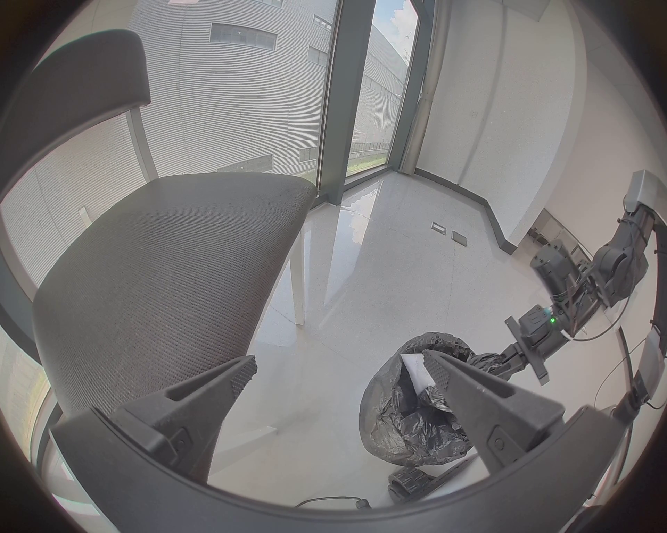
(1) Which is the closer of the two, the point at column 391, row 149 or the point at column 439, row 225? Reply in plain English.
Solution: Of the point at column 391, row 149 and the point at column 439, row 225, nearest the camera position is the point at column 439, row 225.
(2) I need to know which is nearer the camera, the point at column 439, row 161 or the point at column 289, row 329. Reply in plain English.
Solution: In this photo, of the point at column 439, row 161 and the point at column 289, row 329, the one closer to the camera is the point at column 289, row 329.
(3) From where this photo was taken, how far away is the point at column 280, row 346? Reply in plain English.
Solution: The depth at the point at column 280, row 346 is 50 centimetres.
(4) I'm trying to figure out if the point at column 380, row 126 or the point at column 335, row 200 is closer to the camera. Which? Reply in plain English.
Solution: Between the point at column 380, row 126 and the point at column 335, row 200, the one more in the foreground is the point at column 335, row 200.
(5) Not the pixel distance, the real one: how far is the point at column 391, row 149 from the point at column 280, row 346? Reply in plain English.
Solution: From the point at column 391, row 149 to the point at column 280, row 346 it is 242 centimetres.
